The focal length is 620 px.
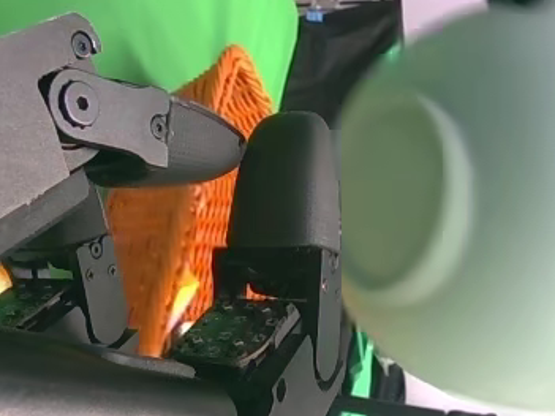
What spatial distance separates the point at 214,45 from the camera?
0.604m

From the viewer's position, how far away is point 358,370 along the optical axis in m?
0.988

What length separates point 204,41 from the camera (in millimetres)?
584

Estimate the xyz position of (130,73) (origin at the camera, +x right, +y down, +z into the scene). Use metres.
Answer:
(-0.109, -0.099, 0.458)

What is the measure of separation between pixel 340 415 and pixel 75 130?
0.887m

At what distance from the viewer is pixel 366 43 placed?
1208mm

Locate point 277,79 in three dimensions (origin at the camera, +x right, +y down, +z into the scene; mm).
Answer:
(-1, -160, 791)

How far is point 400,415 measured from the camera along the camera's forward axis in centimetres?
87.3

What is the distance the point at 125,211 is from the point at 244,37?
13.13 inches

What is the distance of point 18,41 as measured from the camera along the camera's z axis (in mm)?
99

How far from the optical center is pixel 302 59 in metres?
1.221

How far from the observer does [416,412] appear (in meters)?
0.872

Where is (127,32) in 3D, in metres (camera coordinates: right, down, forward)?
(-0.110, -0.128, 0.455)

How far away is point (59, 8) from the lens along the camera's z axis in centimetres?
37.6

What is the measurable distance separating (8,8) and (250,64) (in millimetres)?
195
